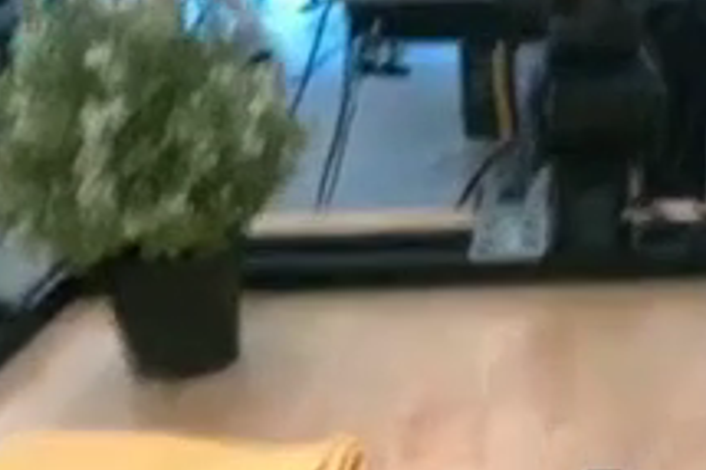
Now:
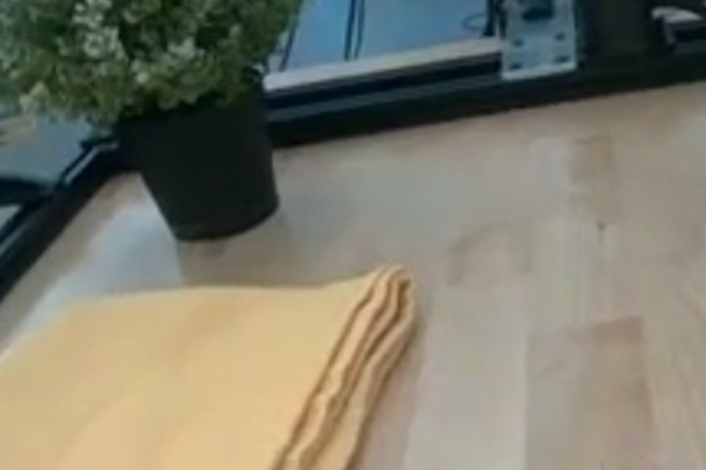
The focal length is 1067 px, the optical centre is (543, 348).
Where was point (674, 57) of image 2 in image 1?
[638, 259]
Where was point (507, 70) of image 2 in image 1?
[476, 251]
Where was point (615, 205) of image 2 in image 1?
[569, 399]
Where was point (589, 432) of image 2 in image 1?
out of view
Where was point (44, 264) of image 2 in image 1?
out of view
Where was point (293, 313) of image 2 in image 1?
out of view
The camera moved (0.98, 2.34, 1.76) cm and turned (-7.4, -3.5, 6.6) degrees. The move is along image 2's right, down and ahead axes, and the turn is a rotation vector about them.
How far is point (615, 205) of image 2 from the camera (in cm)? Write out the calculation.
Match in image 1: (569, 399)
Lens distortion: small
With the camera's turn undone = (569, 399) rotated by (7.4, 3.5, -6.6) degrees = (632, 254)
Parallax in y = 254 - 205 = 49 px
Pixels from centre = 254 - 348 = -94 px
Depth = (focal length * move down - pixels from centre * move ahead) / parallax = (1067 * 2.34 - (-94) * 1.76) / 49 = (2496.78 - (-165.44)) / 49 = 2662.22 / 49 = 54.3 cm
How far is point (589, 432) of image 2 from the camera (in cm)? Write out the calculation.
Match in image 1: out of view, so can't triangulate
Estimated depth ≈ 39.5 cm
